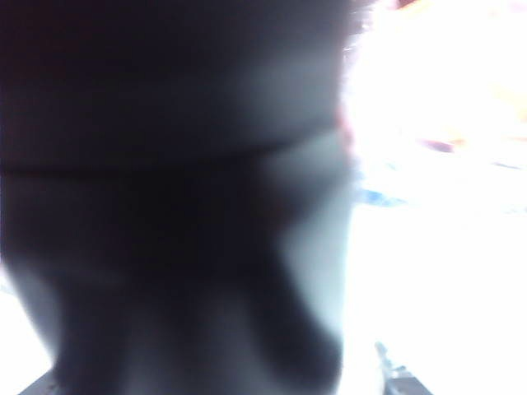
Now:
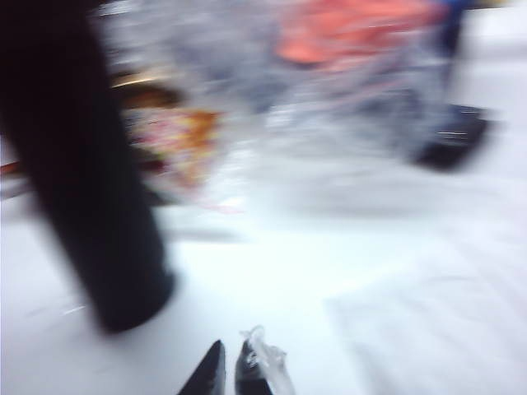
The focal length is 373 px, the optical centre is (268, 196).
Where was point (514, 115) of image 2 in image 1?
out of view
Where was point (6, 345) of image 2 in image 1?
out of view
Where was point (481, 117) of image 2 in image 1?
out of view
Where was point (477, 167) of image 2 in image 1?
out of view
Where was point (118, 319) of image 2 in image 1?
out of view
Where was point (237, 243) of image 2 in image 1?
out of view
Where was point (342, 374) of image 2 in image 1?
out of view
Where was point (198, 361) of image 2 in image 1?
out of view
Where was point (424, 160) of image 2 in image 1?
out of view
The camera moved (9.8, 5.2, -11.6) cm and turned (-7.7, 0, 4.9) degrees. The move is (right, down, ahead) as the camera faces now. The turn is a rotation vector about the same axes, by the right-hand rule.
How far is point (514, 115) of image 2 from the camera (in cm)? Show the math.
Match in image 1: out of view, so can't triangulate
Depth ≈ 40.3 cm
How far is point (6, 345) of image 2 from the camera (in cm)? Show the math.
Match in image 1: out of view, so can't triangulate
Depth ≈ 24.7 cm
